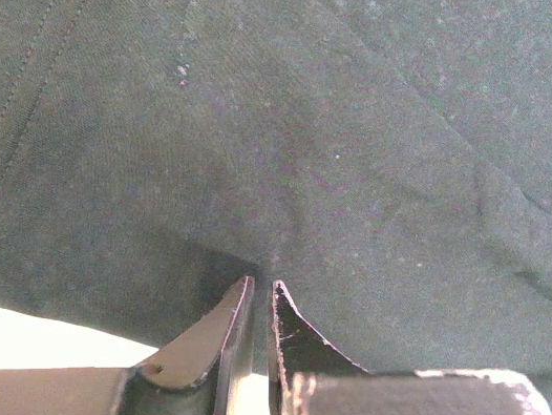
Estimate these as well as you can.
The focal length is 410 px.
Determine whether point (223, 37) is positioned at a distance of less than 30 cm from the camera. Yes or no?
yes
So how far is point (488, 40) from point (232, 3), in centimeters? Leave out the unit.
9.9
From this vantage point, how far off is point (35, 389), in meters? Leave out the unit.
0.033
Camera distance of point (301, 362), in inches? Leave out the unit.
3.0
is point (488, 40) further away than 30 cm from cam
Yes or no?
no
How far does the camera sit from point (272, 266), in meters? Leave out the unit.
0.161
